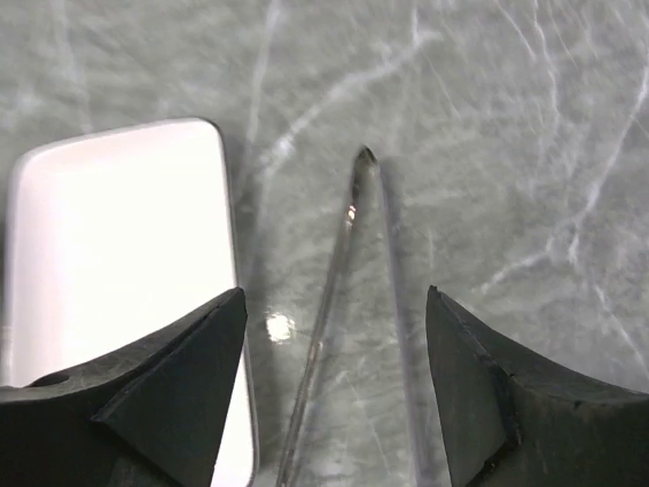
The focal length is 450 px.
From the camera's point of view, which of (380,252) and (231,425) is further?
(380,252)

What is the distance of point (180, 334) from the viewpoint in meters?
0.11

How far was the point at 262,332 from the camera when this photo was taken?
30.8 centimetres

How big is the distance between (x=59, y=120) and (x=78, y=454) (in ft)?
1.25

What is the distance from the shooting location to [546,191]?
0.31m

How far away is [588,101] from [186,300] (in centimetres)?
32.1

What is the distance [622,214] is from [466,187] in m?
0.11

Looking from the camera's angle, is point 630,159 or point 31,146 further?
point 31,146

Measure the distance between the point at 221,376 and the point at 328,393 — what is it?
0.586 ft

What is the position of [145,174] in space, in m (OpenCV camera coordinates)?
(-0.130, -0.050, 0.334)

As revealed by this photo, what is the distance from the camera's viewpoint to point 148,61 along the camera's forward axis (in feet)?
1.23

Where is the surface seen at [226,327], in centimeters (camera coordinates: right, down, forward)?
(-2.8, 2.4, 13.1)

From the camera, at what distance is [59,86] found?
381 millimetres

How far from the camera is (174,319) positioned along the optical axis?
1.011ft

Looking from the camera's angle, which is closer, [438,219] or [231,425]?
[231,425]

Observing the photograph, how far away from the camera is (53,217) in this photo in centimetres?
32.8

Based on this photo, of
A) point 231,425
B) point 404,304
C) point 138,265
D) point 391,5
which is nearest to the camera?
point 231,425

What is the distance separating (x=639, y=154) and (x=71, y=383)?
0.36 meters

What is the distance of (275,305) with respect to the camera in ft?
1.02

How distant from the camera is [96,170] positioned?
13.15 inches

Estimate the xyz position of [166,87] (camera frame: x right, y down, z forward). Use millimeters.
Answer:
(-126, -125, 367)

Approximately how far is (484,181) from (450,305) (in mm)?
214

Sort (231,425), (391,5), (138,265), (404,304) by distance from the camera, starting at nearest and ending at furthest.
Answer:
(231,425), (404,304), (138,265), (391,5)
